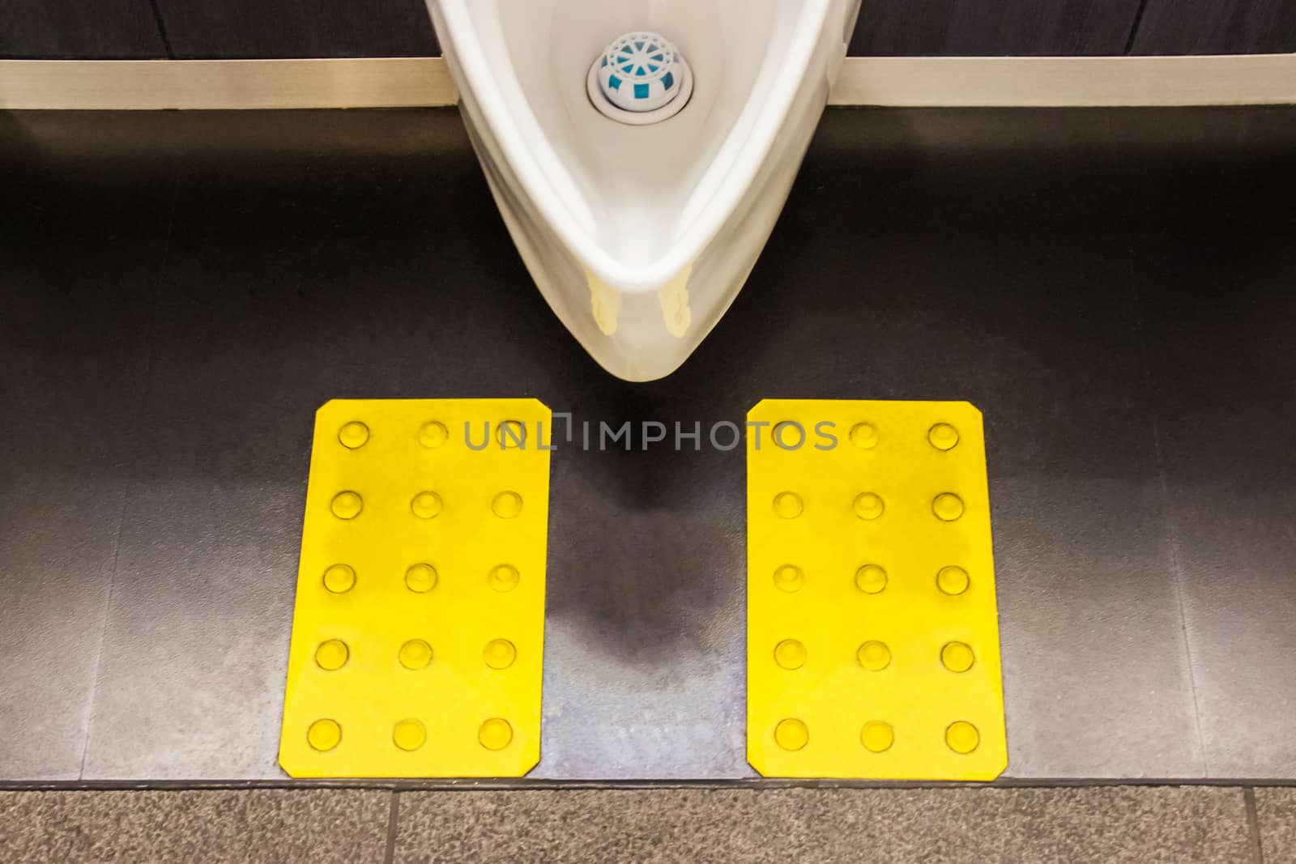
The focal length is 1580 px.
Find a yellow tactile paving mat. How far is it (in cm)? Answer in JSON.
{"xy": [871, 592], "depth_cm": 130.4}
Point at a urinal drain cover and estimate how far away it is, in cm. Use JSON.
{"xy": [641, 79], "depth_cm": 113.8}
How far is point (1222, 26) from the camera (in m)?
1.382
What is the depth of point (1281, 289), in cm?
141.8
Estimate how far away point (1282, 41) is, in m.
1.399
